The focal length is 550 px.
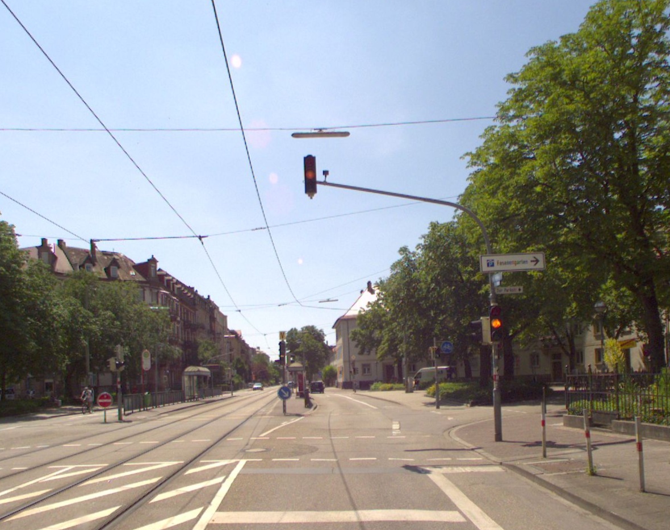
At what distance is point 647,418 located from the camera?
420 inches

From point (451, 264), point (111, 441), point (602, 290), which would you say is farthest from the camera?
point (602, 290)

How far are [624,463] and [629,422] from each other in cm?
356

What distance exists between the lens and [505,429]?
50.0ft

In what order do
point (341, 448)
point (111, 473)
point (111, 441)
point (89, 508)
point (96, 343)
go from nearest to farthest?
point (89, 508), point (111, 473), point (341, 448), point (111, 441), point (96, 343)

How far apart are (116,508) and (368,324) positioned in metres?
65.9

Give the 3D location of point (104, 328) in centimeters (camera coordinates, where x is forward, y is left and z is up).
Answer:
(4965, 2091, -582)

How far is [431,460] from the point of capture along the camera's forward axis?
1003 centimetres

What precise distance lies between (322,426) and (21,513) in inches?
518

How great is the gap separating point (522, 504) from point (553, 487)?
3.36ft

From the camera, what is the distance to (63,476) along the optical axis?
8934 millimetres

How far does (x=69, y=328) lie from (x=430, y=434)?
35014 millimetres

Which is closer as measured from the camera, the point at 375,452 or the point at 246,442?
the point at 375,452

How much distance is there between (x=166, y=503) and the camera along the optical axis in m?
6.41

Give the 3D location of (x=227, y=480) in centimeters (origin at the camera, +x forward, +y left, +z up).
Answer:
(798, 166, -324)

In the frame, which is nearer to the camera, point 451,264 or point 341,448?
point 341,448

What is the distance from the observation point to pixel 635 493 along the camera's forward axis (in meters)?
6.21

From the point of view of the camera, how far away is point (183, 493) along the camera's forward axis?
23.0 feet

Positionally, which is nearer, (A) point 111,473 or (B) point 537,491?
(B) point 537,491

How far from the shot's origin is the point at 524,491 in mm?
7012

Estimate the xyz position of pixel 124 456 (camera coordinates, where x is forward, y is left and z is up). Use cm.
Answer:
(1153, 465, -414)

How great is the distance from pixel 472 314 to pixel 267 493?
80.1 ft

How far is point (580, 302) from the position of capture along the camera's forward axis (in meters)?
40.5
